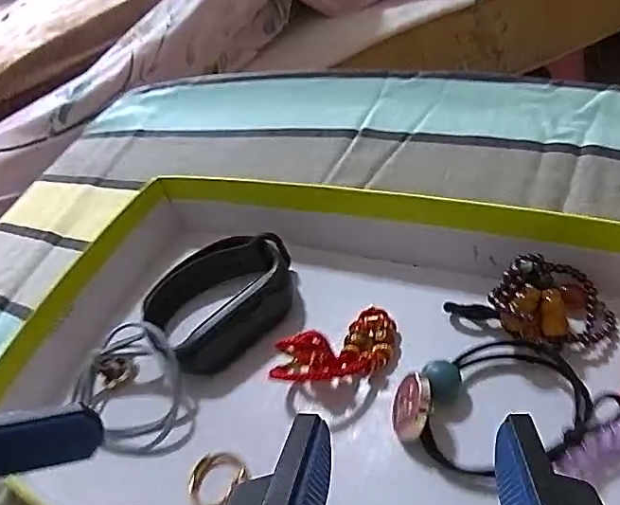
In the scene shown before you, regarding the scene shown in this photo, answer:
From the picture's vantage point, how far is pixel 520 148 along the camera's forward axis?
0.848 feet

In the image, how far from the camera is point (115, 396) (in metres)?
0.23

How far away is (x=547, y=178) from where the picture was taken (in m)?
0.24

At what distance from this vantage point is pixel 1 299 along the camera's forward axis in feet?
1.00

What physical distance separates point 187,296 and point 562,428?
161 mm

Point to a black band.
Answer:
(222, 299)

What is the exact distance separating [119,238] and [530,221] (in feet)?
0.59

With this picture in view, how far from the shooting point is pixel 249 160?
1.060 feet

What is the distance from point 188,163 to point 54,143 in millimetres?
345

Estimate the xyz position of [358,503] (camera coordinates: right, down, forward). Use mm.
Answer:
(13, 75, 163)

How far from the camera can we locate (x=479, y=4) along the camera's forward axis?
0.75m

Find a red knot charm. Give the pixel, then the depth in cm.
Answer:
(336,367), 18.8 cm

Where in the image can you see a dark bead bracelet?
(549, 306)

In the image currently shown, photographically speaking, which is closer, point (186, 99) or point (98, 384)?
point (98, 384)

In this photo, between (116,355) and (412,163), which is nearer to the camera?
(116,355)

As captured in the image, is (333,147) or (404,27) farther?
(404,27)

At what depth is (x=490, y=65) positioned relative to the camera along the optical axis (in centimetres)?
81.3

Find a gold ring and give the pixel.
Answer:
(216, 475)

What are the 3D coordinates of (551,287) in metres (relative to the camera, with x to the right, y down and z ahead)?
(0.076, 0.011, 0.172)

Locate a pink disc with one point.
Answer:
(417, 405)

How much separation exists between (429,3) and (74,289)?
2.186ft

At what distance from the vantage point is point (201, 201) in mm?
270
